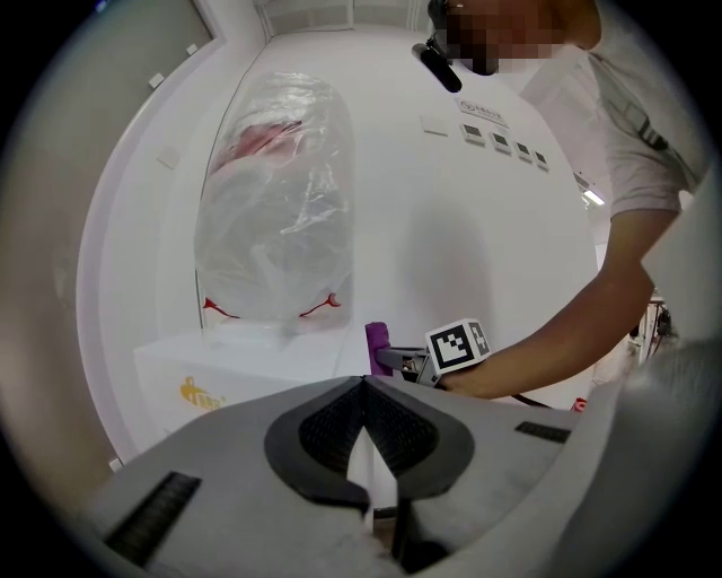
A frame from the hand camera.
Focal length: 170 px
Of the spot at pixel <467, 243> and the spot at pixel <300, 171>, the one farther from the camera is the spot at pixel <467, 243>.
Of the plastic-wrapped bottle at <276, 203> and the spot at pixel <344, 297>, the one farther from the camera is the spot at pixel <344, 297>.
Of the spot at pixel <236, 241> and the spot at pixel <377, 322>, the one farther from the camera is the spot at pixel <377, 322>.
